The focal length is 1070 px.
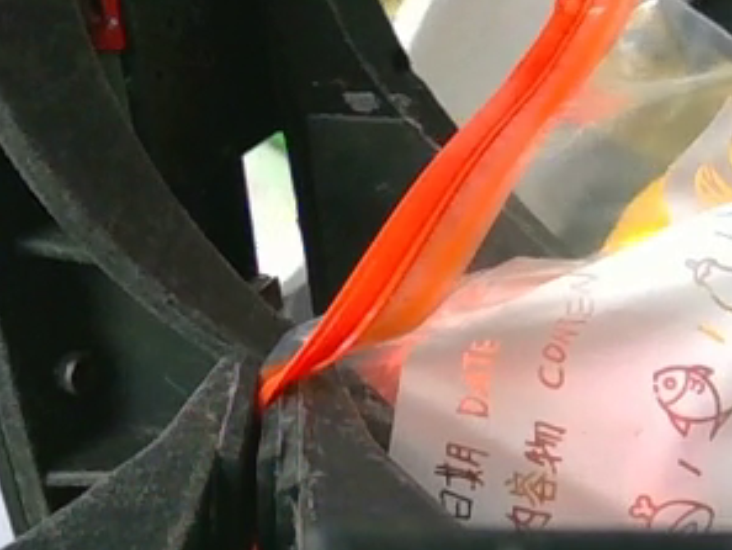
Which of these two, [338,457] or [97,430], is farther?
[97,430]

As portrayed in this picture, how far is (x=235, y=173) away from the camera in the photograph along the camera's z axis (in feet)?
0.681

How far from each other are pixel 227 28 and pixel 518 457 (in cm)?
10.2

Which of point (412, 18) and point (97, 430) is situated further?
point (412, 18)

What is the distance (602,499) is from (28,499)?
88 mm

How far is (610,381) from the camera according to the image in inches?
5.90

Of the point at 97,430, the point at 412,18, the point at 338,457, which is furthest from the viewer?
the point at 412,18

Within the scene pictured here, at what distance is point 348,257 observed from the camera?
22.3 cm

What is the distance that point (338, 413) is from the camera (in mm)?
119

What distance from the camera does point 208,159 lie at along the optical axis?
0.199 metres

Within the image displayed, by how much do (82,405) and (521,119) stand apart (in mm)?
83

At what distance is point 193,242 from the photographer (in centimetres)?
15.8

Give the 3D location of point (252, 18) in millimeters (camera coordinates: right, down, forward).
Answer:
(-23, -51, 209)

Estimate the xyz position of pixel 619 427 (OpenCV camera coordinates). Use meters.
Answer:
(0.035, 0.021, 0.148)

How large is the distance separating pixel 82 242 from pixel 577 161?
78 millimetres

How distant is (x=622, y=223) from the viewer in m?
0.166

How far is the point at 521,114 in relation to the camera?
168mm

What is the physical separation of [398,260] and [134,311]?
0.151 ft

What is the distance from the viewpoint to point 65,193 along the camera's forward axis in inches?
5.72

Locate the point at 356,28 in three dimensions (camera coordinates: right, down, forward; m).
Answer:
(-0.002, -0.048, 0.207)

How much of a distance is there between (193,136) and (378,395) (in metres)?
0.073

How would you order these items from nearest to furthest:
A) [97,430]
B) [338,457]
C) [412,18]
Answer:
[338,457] → [97,430] → [412,18]
